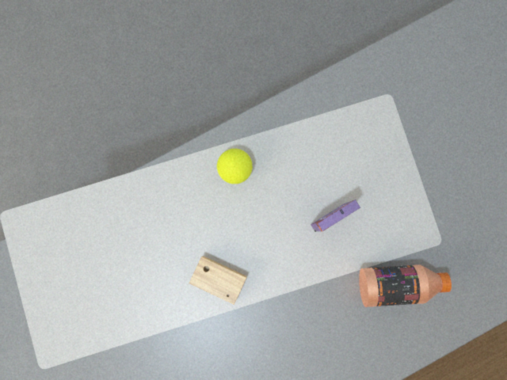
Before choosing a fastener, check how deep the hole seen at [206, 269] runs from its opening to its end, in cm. 1.9
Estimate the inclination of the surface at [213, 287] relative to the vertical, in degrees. 90
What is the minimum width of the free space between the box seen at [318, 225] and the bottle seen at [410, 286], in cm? 8.4
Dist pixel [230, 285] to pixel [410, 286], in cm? 27.1
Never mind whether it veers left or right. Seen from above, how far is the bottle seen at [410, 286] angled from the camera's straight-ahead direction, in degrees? 88
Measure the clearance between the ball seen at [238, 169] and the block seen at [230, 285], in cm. 12.2
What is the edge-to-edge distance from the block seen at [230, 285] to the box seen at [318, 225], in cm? 13.1
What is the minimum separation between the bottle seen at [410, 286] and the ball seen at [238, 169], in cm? 22.6
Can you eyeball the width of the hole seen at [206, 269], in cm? 1.0
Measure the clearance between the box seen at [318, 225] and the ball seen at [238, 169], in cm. 12.4
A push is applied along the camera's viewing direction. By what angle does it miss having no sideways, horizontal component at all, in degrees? 5
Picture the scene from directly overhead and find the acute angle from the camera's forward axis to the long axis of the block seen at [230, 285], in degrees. 64
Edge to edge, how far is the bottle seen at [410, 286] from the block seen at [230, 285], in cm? 17.9
